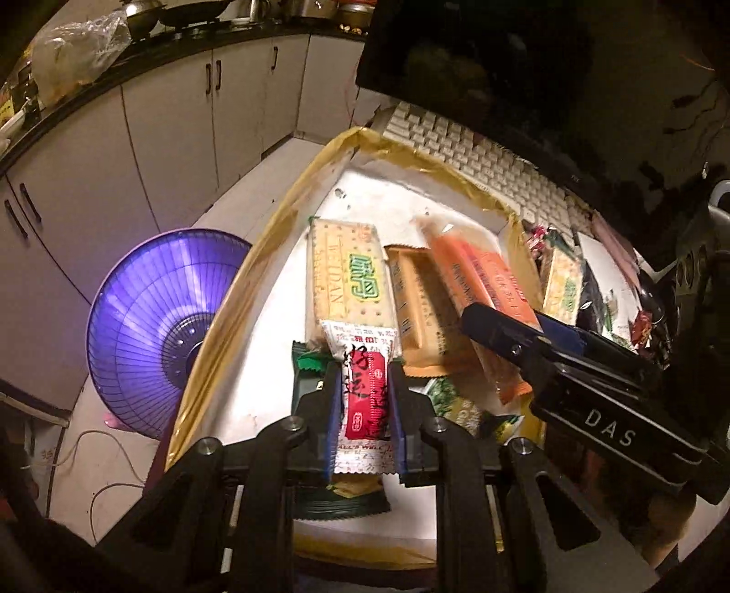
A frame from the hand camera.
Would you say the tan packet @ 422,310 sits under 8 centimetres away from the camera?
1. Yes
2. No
2

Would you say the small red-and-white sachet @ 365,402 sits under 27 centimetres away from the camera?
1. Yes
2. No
1

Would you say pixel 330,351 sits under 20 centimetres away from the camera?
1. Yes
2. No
1

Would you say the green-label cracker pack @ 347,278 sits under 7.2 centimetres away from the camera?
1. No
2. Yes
1

